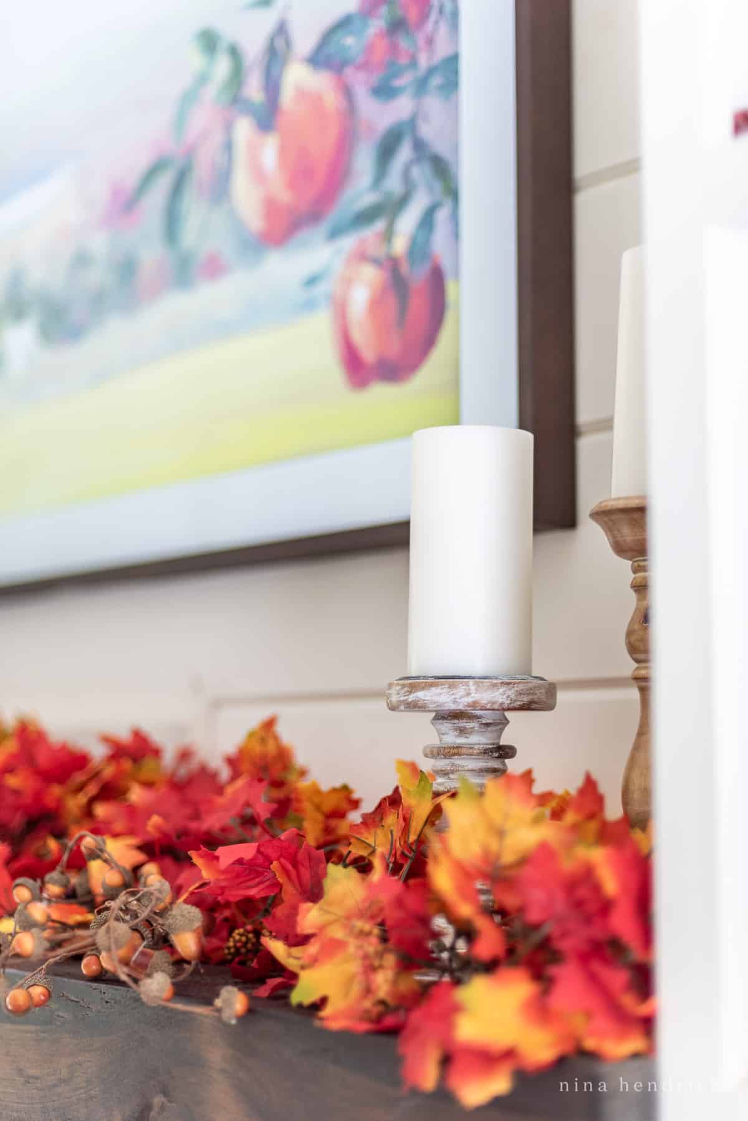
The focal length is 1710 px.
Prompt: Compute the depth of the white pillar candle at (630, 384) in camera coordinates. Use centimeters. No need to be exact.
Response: 106 cm.

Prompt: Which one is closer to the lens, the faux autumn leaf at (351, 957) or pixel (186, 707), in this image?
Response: Should be the faux autumn leaf at (351, 957).

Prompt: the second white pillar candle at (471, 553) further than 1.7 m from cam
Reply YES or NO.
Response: NO

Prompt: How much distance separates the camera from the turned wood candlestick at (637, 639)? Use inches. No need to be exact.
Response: About 41 in.

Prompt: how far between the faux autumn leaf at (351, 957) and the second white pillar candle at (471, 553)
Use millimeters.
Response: About 256 mm apart.

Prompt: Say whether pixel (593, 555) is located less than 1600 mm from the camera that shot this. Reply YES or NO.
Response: YES

